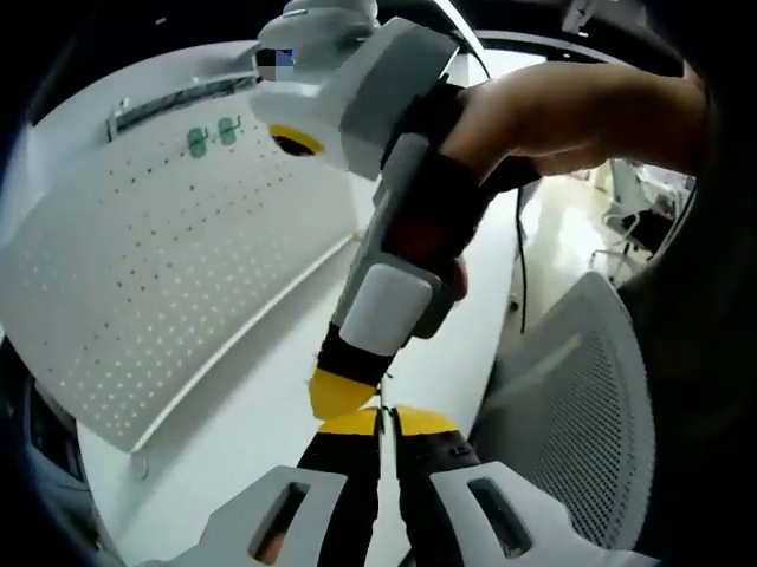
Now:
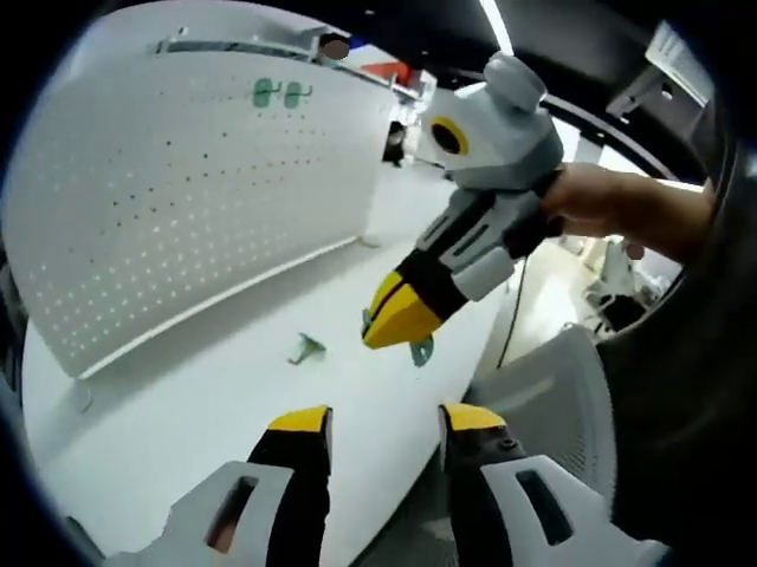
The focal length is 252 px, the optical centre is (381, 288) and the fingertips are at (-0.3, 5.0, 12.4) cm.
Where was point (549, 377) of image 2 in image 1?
[576, 334]
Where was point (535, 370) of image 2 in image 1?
[557, 330]
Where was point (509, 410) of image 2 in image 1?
[541, 378]
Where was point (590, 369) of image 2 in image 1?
[614, 321]
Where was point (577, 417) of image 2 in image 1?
[609, 379]
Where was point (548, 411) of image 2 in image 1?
[578, 376]
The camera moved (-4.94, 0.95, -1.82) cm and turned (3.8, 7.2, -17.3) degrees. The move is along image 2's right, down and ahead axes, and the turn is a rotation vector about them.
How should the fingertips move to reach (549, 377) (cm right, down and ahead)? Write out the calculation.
In image 1: (576, 334)
Lens distortion: too large to triangulate
Estimated depth ≈ 21.8 cm
Right of the camera ≈ 18.3 cm
Down from the camera ≈ 9.7 cm
Offset = (right, down, depth) - fingertips = (18.3, 9.7, 21.8) - (-0.3, 5.0, 12.4) = (18.6, 4.7, 9.4) cm
Between the fingers? no
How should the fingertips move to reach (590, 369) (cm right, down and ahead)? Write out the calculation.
In image 1: (614, 321)
Lens distortion: too large to triangulate
Estimated depth ≈ 17.6 cm
Right of the camera ≈ 20.8 cm
Down from the camera ≈ 8.0 cm
Offset = (right, down, depth) - fingertips = (20.8, 8.0, 17.6) - (-0.3, 5.0, 12.4) = (21.1, 3.0, 5.2) cm
Between the fingers? no
